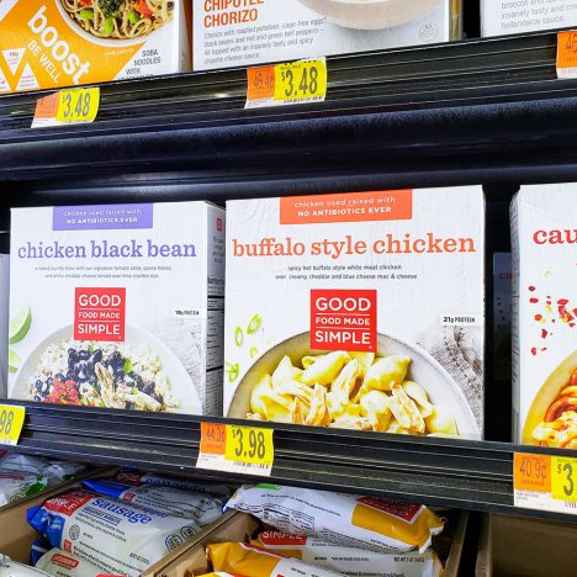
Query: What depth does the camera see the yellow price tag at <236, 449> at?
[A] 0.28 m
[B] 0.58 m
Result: B
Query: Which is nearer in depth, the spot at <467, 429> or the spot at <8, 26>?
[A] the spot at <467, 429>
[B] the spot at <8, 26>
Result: A
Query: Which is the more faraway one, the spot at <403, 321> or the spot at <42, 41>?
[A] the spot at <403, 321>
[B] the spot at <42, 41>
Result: B
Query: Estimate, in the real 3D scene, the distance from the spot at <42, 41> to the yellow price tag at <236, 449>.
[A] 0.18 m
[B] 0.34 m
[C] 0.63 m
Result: B
